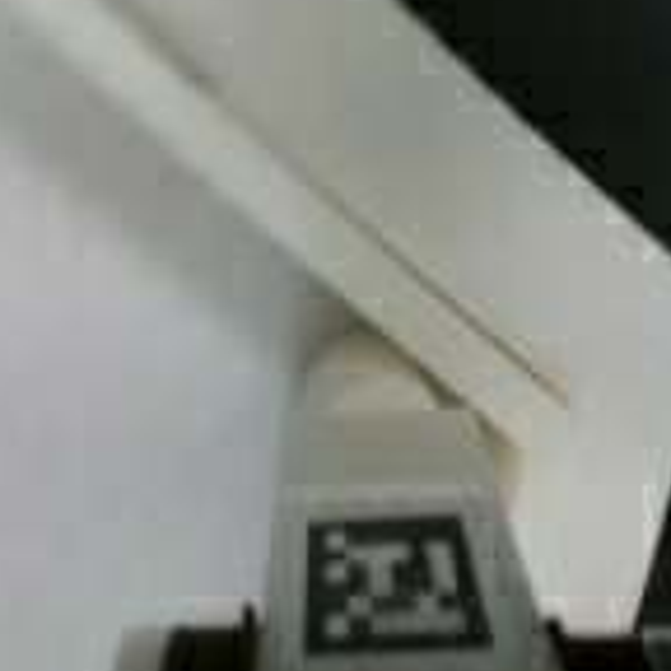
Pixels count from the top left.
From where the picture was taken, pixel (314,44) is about 5 in away.
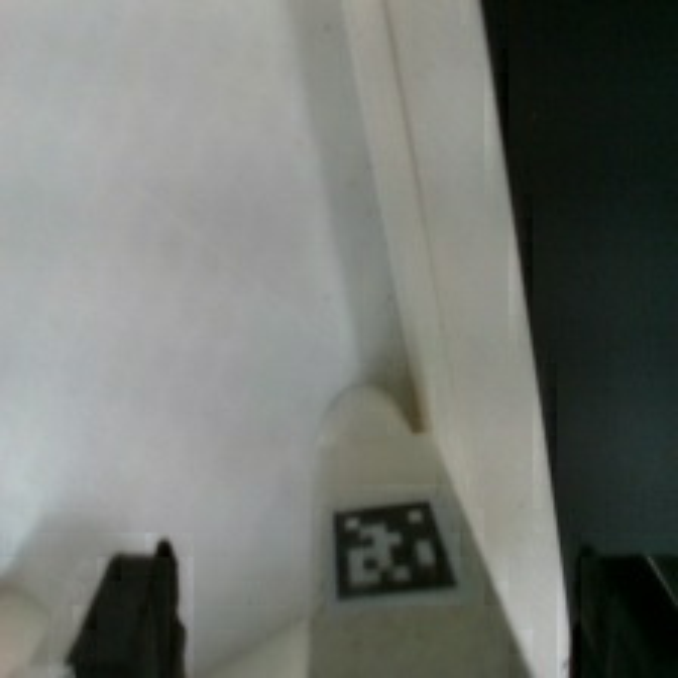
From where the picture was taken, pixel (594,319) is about 6 in away.
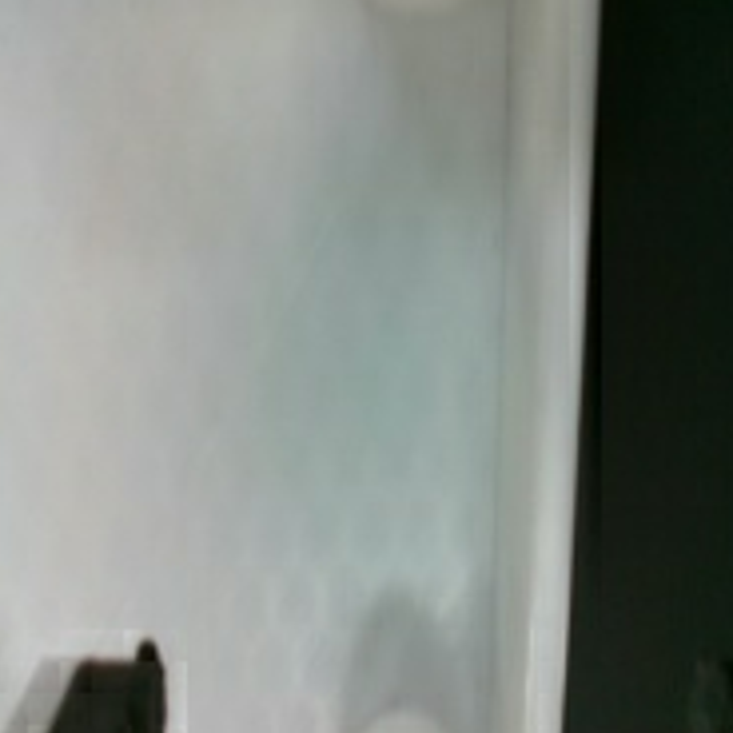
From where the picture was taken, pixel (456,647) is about 6 in away.
